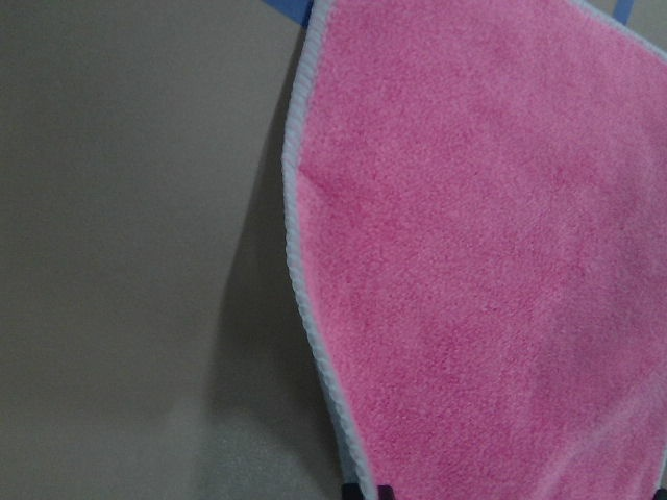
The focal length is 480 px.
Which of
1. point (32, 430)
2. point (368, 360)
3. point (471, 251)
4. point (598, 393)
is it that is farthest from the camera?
point (598, 393)

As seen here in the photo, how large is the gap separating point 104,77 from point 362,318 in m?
0.119

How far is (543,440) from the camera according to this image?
215mm

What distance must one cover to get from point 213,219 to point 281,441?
0.084m

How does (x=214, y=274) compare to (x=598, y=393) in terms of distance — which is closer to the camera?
(x=214, y=274)

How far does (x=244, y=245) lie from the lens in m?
0.170

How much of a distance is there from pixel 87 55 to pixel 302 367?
0.126 metres

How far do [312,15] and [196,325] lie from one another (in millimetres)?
118

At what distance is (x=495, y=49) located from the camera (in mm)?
207

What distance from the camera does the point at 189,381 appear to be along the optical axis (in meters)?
0.165

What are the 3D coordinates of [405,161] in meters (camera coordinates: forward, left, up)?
(0.191, -0.029, 0.036)

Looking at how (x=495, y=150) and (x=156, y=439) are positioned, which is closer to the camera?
(x=156, y=439)

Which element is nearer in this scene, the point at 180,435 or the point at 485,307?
the point at 180,435

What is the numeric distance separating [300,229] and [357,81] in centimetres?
6.1

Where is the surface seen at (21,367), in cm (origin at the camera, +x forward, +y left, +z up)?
(14.7, 9.5, -3.5)

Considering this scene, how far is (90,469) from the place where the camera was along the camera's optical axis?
0.155 metres

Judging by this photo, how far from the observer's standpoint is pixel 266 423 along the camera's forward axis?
17.5cm

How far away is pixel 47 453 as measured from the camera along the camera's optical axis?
15.0 cm

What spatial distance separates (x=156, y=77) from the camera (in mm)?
158

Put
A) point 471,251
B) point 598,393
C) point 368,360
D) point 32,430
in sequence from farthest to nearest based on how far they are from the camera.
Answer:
1. point 598,393
2. point 471,251
3. point 368,360
4. point 32,430

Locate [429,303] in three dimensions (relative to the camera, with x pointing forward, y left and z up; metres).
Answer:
(0.194, -0.039, -0.021)

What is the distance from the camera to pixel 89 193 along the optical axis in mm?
152

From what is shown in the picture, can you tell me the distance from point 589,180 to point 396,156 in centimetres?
10.4
